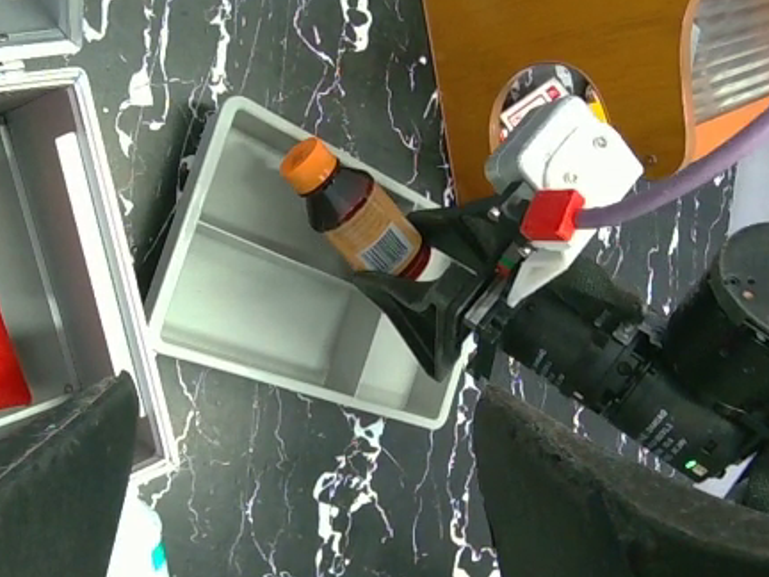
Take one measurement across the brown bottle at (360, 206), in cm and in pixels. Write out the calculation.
True size ≈ 4.0 cm
Edges: (330, 237), (380, 187)
Size in pixels = √((380 − 330)² + (237 − 187)²) = 71 px
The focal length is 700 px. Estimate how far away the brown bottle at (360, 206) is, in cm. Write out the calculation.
Distance from the camera = focal length × true size / size in pixels = 700 × 4.0 / 71 = 39.4 cm
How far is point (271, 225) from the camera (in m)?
0.430
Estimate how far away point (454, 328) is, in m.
0.317
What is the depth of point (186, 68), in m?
0.389
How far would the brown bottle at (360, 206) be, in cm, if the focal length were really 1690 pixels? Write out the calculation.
Distance from the camera = focal length × true size / size in pixels = 1690 × 4.0 / 71 = 95.2 cm
